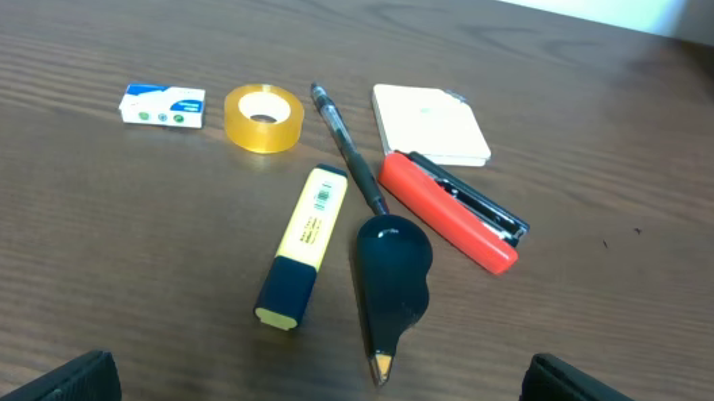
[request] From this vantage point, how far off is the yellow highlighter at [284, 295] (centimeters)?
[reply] 22.0 centimeters
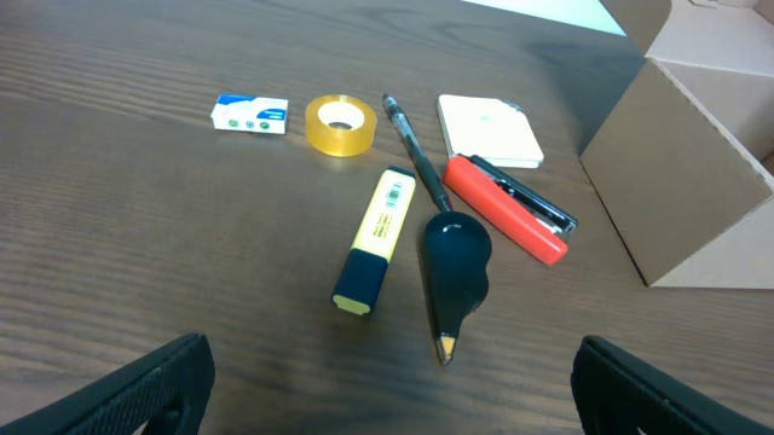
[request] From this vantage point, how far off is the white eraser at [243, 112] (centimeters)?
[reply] 29.3 centimeters
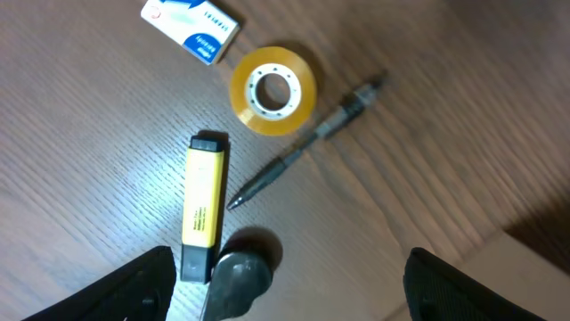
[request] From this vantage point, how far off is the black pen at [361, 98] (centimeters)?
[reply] 19.7 centimeters
